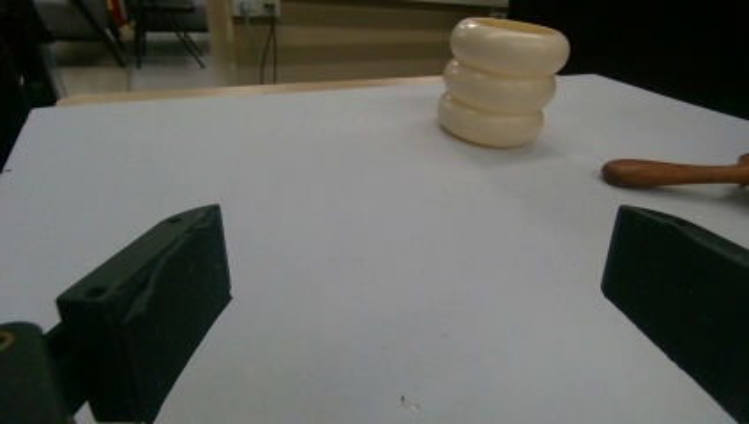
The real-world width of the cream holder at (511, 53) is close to 9.9 cm.
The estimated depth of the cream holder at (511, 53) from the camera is 31.1 cm.
